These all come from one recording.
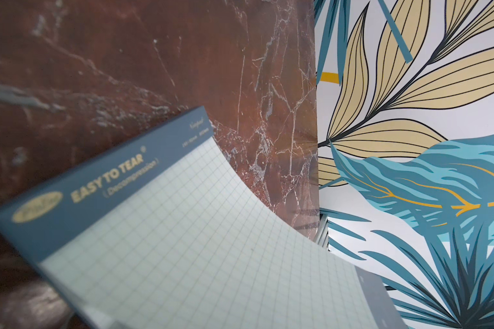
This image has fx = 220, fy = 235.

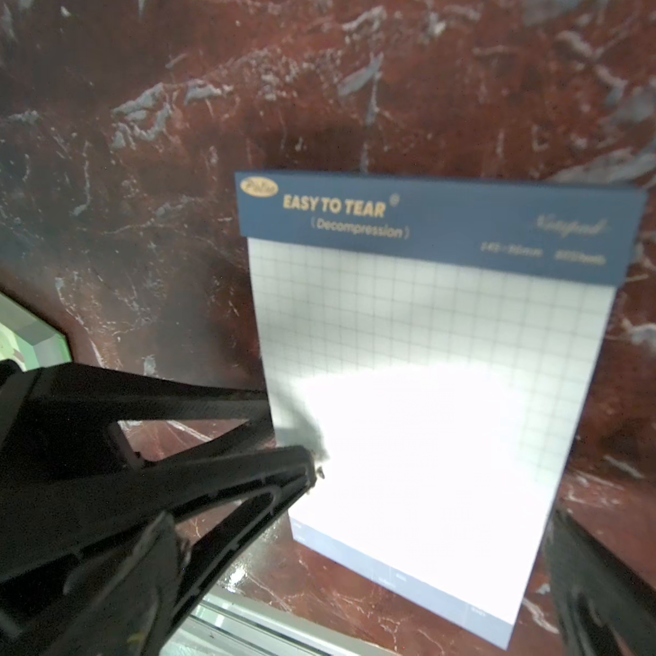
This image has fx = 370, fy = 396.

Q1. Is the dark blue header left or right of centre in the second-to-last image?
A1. left

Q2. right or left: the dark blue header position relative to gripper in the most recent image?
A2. right

